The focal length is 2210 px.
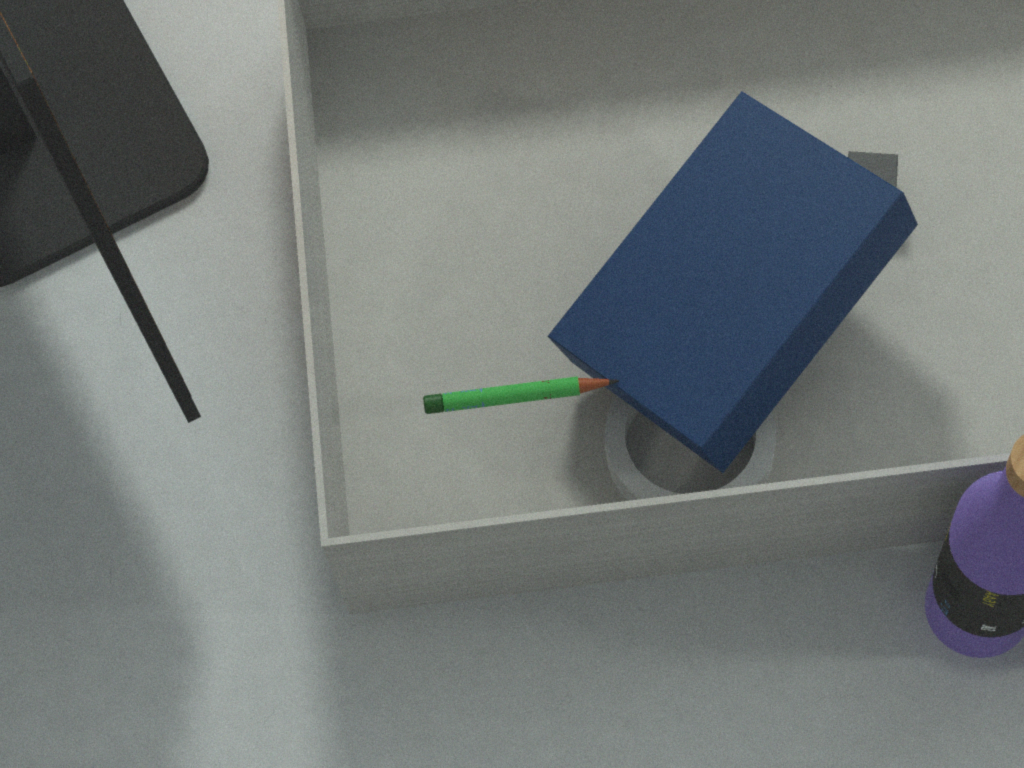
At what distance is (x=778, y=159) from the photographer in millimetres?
1253

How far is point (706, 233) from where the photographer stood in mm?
1254

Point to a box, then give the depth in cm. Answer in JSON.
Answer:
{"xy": [734, 279], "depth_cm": 123.9}

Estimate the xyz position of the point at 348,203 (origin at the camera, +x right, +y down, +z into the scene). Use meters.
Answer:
(-0.102, -0.113, 1.381)

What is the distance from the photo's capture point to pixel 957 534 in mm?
1129

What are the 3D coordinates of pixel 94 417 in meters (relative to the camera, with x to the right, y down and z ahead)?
(-0.252, 0.020, 1.337)

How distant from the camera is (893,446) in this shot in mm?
1295

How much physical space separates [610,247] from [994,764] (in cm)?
38.4

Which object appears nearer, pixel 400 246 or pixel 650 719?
pixel 650 719

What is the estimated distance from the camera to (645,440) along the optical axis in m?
1.306

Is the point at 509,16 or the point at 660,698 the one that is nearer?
the point at 660,698

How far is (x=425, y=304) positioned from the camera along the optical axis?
135.0 centimetres

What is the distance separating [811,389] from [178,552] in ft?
1.266

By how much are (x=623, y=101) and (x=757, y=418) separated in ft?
0.846

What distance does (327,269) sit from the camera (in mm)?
1363

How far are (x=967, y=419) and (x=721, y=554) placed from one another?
0.173 metres

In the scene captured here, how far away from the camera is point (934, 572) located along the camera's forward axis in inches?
47.88
